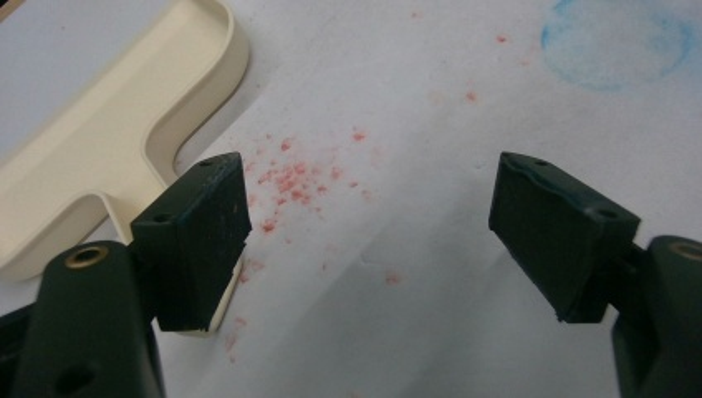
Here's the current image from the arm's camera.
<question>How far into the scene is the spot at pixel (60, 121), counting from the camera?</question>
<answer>21.0 centimetres.</answer>
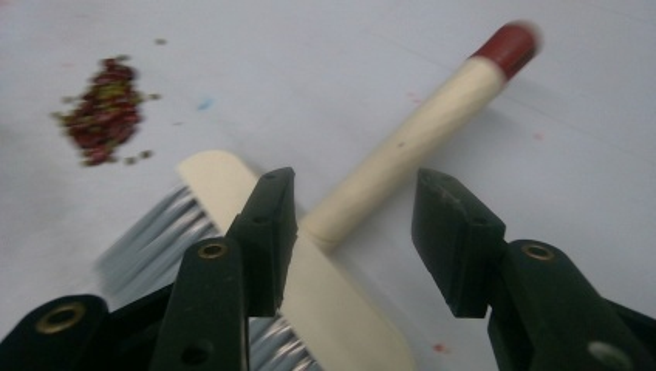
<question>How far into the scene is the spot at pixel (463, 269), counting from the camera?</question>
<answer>7.5 centimetres.</answer>
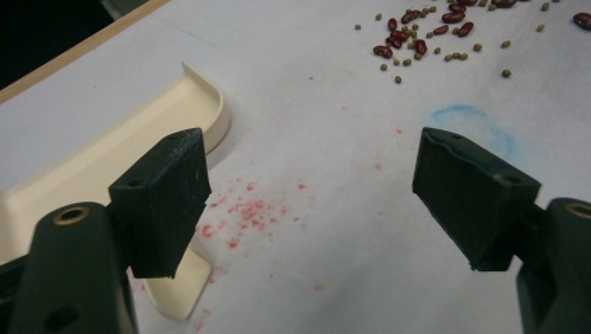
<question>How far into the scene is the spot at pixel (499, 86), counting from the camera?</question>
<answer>18.6 centimetres.</answer>
